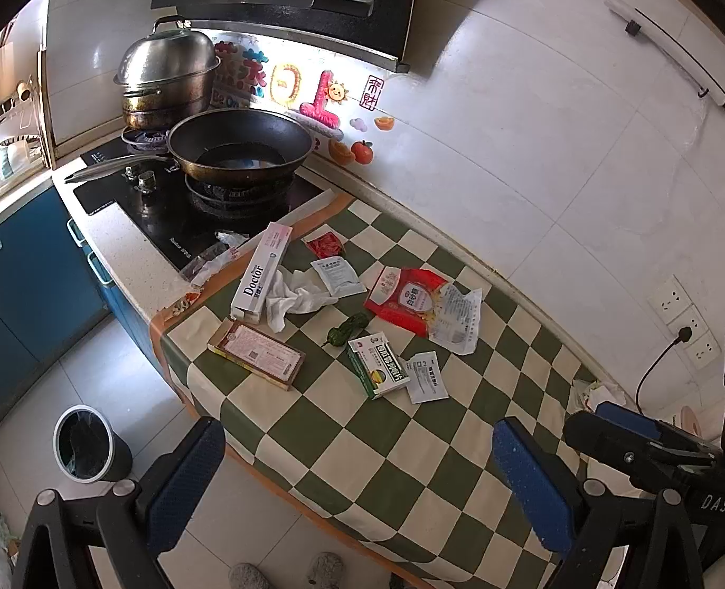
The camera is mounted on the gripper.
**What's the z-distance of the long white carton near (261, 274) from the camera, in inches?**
20.3 in

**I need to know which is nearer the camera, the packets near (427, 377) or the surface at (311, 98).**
the packets near (427, 377)

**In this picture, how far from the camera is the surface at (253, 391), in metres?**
0.424 m

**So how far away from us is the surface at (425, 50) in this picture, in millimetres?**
542 mm

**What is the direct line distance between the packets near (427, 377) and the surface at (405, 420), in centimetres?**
9.7 cm

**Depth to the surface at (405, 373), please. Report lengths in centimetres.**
51.2 cm

